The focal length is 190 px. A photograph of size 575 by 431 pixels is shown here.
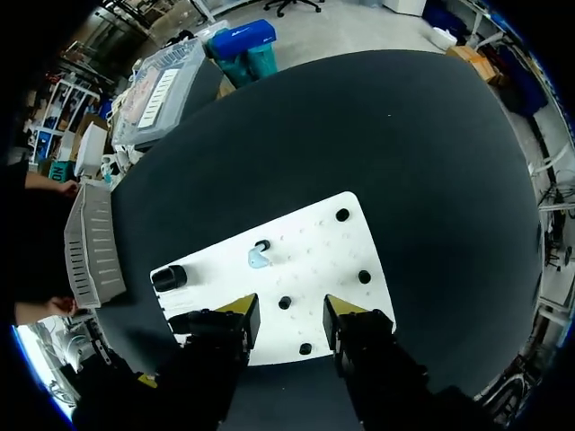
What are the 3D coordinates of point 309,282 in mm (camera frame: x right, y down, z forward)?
(17, 55, 176)

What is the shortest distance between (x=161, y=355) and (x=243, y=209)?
337mm

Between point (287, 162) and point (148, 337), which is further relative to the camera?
point (148, 337)

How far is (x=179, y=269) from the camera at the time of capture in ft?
0.607

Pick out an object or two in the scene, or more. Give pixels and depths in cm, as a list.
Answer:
- small light-blue earbud (259, 259): 15.4 cm

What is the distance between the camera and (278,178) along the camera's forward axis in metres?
0.191

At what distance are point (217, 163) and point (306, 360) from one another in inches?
10.17

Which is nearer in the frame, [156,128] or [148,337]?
[148,337]

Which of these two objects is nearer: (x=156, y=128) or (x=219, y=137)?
(x=219, y=137)

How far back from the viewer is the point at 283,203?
0.624ft

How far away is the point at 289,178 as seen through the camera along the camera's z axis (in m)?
0.189

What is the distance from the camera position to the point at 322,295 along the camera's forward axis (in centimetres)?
17.4

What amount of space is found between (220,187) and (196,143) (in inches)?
3.22

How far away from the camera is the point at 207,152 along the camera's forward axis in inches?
8.28

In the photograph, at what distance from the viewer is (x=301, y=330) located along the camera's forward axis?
17.7 cm

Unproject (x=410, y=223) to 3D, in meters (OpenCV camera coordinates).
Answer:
(0.120, -0.002, 0.165)

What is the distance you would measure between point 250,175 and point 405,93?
0.222 metres

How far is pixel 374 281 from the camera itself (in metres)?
0.165
